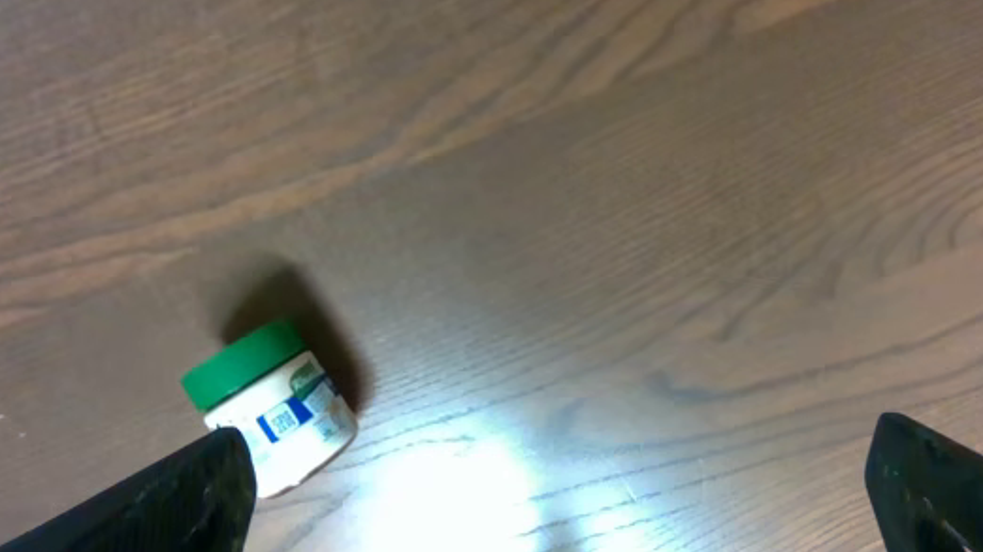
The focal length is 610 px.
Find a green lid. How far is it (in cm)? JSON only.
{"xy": [272, 345], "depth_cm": 34.1}
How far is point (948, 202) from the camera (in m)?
0.401
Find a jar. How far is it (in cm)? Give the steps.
Pixel: (262, 392)
Edge pixels: (230, 347), (315, 469)
Size in pixels = √((315 - 230)² + (469 - 347)²) = 149 px
Actual size ≈ 8.1 cm
Depth = focal length · actual size / size in pixels = 610 · 8.1 / 149 = 33.2 cm
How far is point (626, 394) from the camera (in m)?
0.400
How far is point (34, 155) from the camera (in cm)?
37.7
